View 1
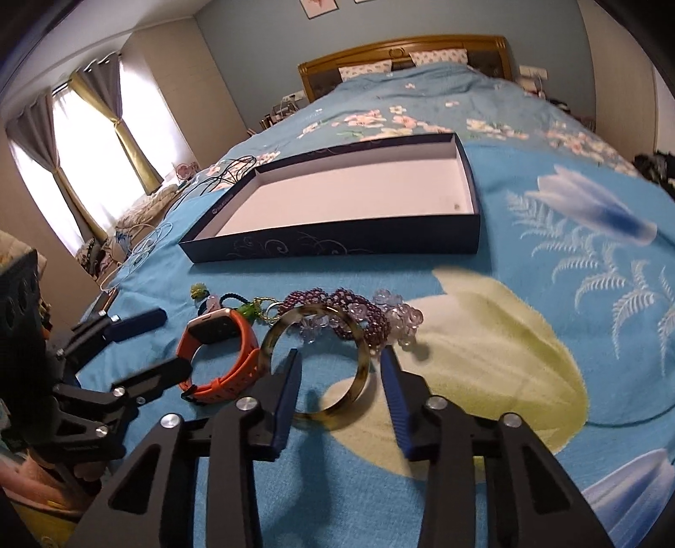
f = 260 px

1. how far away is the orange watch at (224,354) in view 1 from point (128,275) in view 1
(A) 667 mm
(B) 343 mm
B
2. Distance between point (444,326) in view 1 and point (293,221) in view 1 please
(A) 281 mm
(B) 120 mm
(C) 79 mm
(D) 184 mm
D
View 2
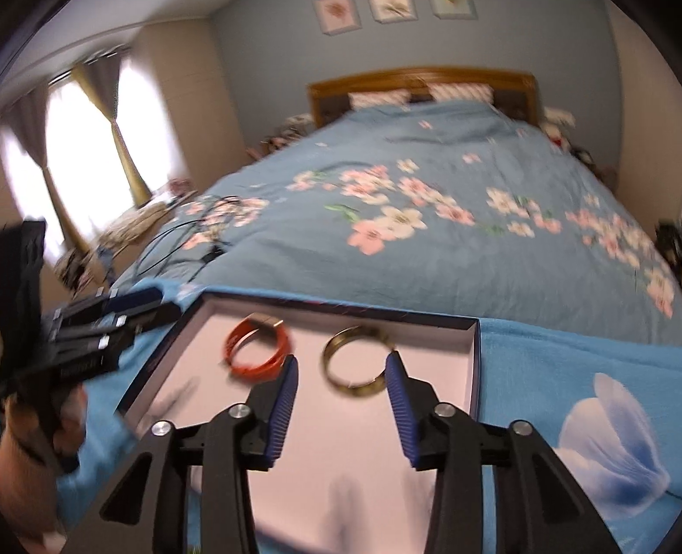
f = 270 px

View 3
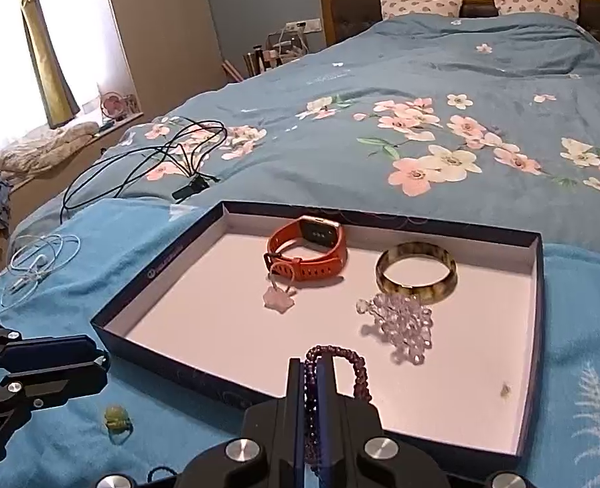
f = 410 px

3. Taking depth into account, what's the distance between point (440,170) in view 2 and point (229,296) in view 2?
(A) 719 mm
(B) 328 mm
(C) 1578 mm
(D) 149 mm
A
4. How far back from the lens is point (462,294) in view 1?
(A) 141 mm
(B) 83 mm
A
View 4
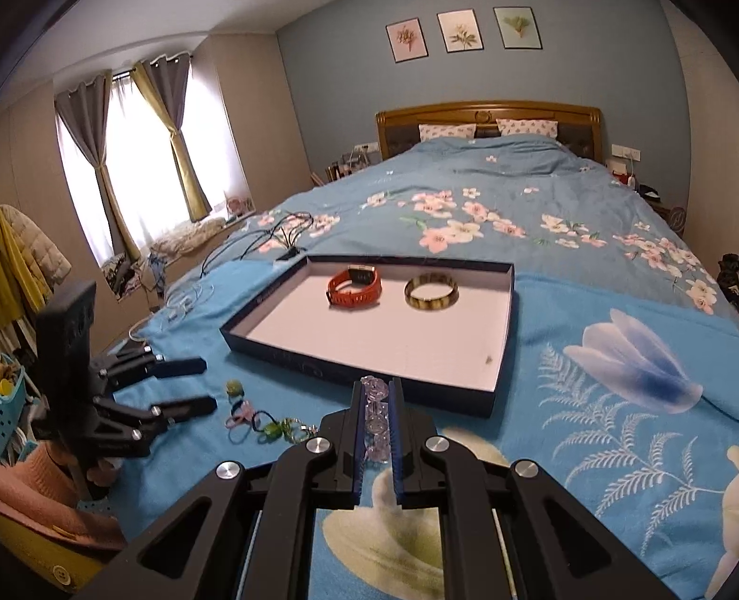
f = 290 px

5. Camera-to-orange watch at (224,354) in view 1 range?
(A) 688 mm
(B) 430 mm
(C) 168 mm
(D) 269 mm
C
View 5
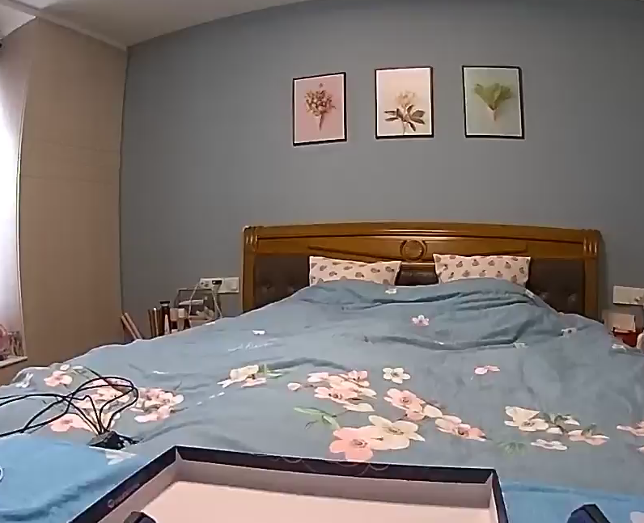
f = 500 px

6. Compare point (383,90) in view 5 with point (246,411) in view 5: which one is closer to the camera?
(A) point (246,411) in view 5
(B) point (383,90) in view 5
A
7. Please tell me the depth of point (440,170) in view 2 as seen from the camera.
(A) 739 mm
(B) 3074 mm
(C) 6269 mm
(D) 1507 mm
A
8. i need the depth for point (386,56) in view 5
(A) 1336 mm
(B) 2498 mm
B
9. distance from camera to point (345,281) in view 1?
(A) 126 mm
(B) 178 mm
B
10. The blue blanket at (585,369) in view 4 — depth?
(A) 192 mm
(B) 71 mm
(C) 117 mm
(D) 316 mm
A
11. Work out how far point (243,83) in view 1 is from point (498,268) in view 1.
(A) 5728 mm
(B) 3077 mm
B
